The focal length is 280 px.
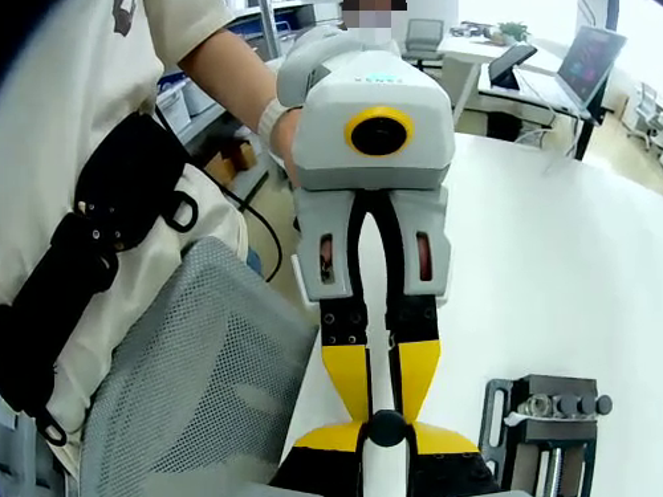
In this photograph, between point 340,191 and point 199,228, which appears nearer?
point 340,191

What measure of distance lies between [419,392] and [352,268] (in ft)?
0.228

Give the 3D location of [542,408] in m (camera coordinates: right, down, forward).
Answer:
(0.168, 0.126, 0.151)

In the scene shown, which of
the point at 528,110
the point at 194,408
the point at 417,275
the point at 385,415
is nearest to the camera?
the point at 385,415

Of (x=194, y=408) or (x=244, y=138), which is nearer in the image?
(x=194, y=408)

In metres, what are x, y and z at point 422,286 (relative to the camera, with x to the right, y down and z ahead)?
(0.043, 0.018, 0.129)

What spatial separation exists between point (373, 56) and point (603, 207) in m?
0.524

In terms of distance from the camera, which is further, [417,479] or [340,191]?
[340,191]

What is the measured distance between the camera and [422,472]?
0.056m

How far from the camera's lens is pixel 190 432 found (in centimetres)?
20.6

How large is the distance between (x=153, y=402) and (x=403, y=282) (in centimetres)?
23.4

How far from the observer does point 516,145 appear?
488mm

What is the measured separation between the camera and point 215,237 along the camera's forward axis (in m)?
0.238

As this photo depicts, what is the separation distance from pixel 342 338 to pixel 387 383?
0.523 feet

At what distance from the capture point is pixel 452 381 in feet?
0.766

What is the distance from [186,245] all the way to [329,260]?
0.149m

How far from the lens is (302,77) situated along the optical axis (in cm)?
11.7

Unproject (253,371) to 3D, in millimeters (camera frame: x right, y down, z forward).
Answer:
(-85, 124, 265)

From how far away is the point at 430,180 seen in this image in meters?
0.136

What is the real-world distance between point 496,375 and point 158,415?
1.085 ft

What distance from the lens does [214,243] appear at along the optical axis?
234mm

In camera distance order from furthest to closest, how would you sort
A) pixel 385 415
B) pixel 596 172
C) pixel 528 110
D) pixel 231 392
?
pixel 528 110
pixel 596 172
pixel 231 392
pixel 385 415

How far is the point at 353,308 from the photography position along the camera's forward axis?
0.427ft
